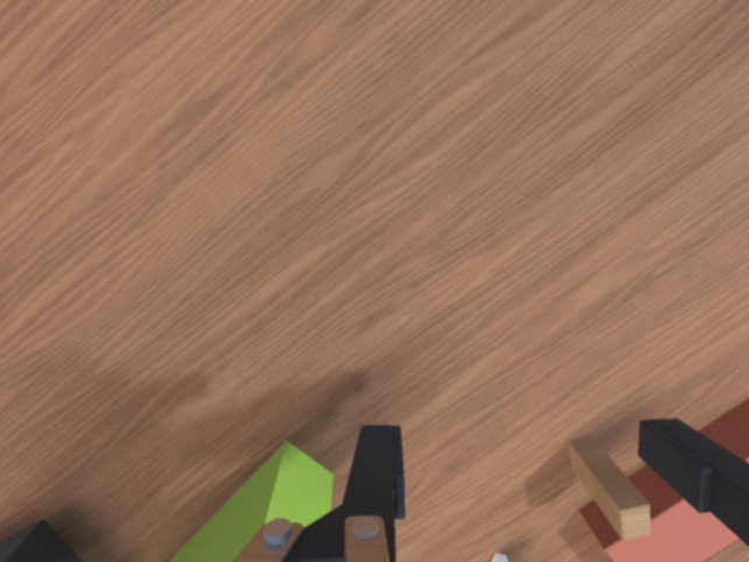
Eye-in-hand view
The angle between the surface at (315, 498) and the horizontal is 90°.
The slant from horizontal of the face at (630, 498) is 90°.
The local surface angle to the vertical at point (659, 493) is 0°.
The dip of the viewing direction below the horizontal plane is 75°.
